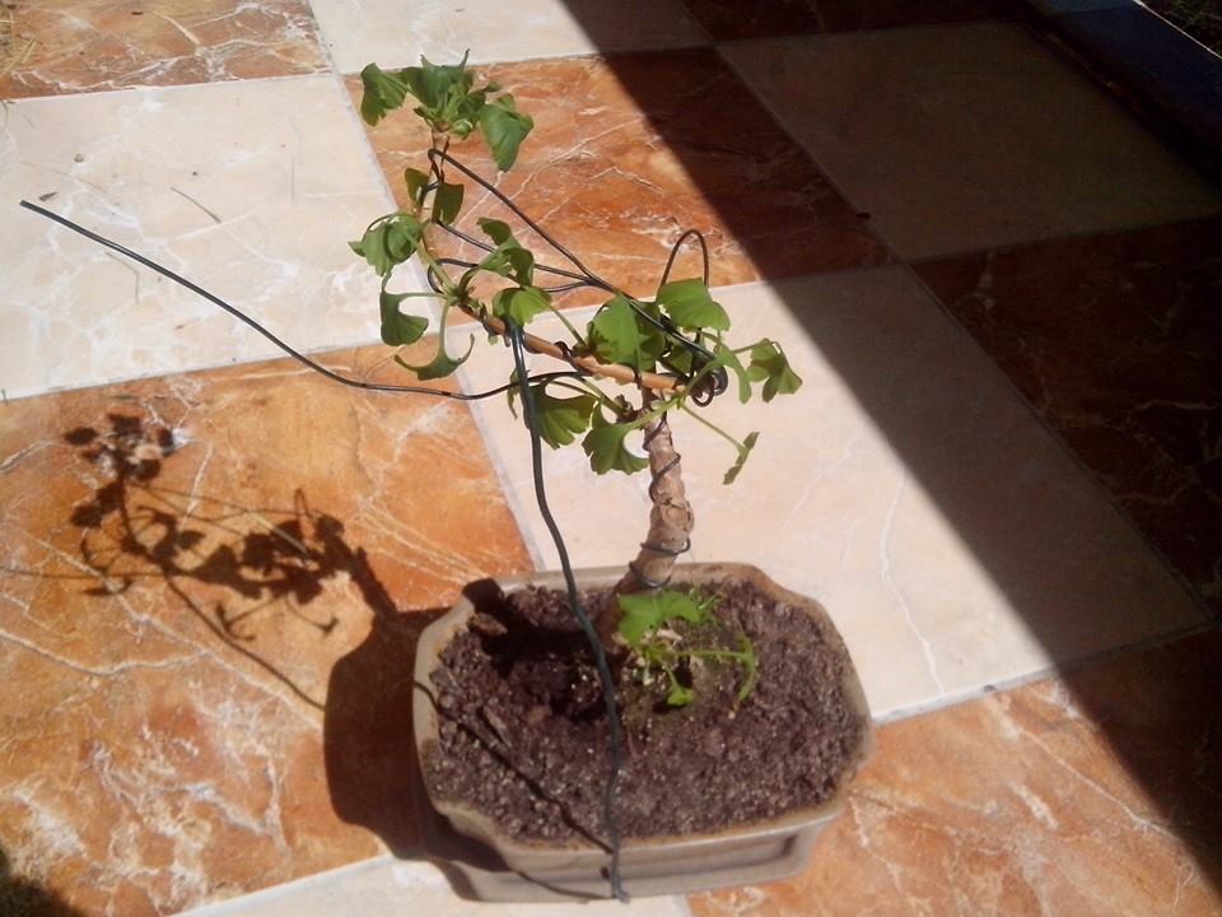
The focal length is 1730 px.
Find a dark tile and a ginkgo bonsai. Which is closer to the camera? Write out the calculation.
Dark tile: pixel (654, 172), depth ≈ 122.7 cm
Ginkgo bonsai: pixel (596, 358), depth ≈ 74.0 cm
Depths: 74.0 < 122.7
Closer to the camera: ginkgo bonsai
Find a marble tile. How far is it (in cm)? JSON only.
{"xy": [884, 497], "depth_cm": 103.1}
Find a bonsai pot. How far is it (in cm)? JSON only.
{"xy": [638, 855], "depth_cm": 80.2}
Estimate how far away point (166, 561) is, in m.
0.97
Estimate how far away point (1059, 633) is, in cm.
98.0
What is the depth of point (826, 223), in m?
1.21
